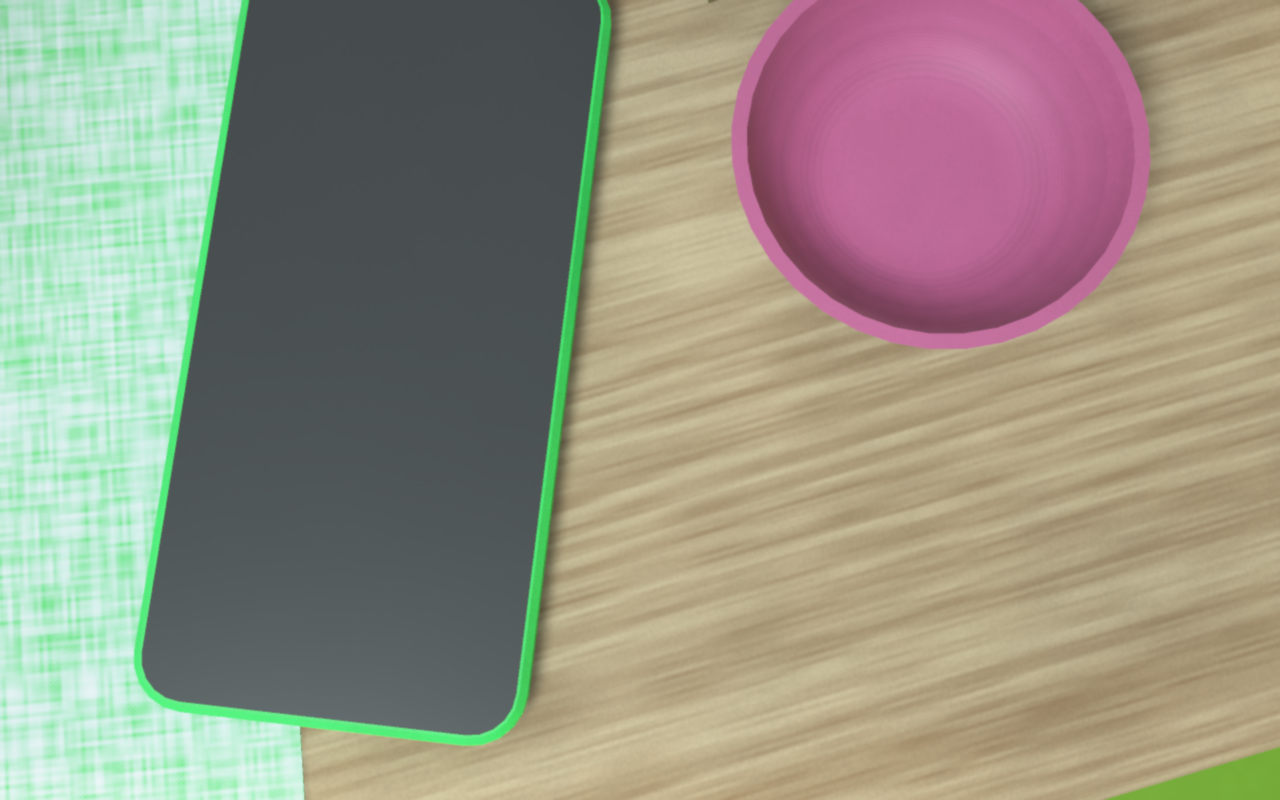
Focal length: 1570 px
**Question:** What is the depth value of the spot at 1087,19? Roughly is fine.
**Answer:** About 31 cm

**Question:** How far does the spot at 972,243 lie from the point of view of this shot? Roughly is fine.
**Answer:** About 32 cm

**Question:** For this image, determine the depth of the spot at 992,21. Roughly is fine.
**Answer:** About 32 cm

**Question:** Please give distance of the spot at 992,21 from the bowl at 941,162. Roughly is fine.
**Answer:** About 3 cm

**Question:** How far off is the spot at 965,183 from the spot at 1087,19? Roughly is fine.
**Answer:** About 4 cm

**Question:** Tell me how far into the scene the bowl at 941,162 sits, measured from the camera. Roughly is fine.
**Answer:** About 32 cm

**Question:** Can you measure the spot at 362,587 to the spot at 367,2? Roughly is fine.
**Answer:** About 12 cm

